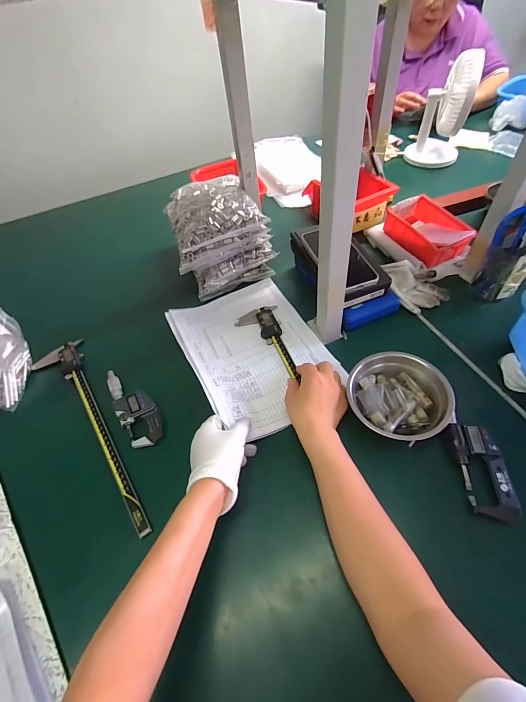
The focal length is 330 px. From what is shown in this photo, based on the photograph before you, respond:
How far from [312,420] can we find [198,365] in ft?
0.66

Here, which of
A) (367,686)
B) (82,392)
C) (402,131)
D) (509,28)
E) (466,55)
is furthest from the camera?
(509,28)

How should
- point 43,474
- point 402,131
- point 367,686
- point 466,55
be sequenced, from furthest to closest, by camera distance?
1. point 402,131
2. point 466,55
3. point 43,474
4. point 367,686

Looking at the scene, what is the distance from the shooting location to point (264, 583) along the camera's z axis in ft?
1.21

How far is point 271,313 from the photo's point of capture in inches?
22.92

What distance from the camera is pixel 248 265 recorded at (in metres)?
0.63

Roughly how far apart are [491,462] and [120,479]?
469mm

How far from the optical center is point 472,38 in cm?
95.3

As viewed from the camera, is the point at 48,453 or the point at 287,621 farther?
the point at 48,453

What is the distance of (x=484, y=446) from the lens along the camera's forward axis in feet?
1.31

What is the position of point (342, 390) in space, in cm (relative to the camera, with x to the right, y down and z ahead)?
(10.8, 5.3, 45.0)

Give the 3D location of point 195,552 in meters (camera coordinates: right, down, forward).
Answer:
(-0.065, 0.194, 0.317)

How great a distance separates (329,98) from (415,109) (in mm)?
911

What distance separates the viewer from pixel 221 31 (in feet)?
1.53

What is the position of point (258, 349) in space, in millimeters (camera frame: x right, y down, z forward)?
(-7, -2, 555)

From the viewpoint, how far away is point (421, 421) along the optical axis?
429mm

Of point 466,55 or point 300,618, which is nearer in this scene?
point 300,618

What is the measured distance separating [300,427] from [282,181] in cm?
64.2

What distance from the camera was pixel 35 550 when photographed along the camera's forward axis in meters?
0.41

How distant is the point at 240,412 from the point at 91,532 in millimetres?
241

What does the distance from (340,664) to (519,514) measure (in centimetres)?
24.5

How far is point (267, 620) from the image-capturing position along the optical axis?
34.1 cm

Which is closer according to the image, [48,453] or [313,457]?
[313,457]
